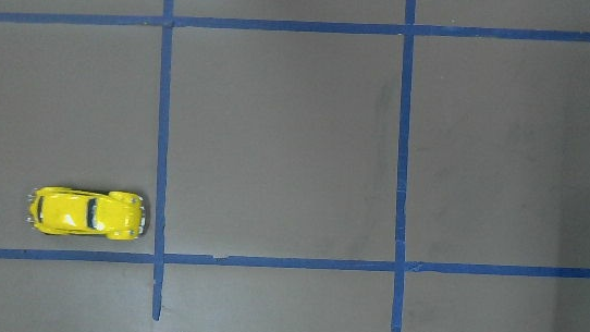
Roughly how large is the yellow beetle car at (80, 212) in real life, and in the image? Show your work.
Real size ≈ 11.3 cm
Endpoints: (29, 208), (144, 217)
Size in pixels = √((144 - 29)² + (217 - 208)²) = 115 px
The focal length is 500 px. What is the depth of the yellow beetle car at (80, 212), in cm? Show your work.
Depth = focal length × real size / size in pixels = 500 × 11.3 / 115 = 49.1 cm
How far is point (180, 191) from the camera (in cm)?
51.3
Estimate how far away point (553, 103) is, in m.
0.51
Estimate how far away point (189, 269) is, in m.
0.52
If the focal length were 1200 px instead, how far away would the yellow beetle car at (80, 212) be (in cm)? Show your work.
Depth = focal length × real size / size in pixels = 1200 × 11.3 / 115 = 117.9 cm
